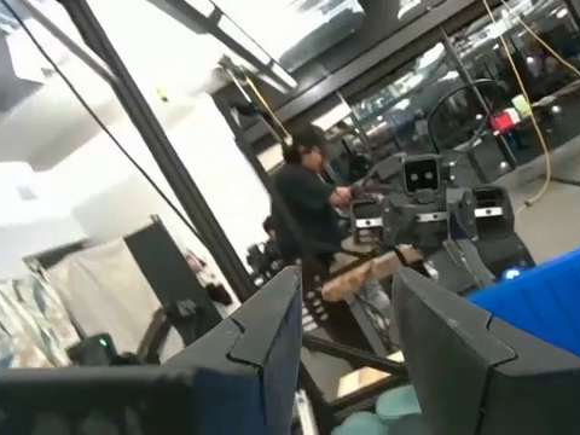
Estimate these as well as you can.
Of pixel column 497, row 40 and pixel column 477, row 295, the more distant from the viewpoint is pixel column 497, row 40.
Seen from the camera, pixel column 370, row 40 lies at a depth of 4.7 metres.
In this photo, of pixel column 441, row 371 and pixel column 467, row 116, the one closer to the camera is pixel column 441, row 371.
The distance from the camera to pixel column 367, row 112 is 4.8 metres.
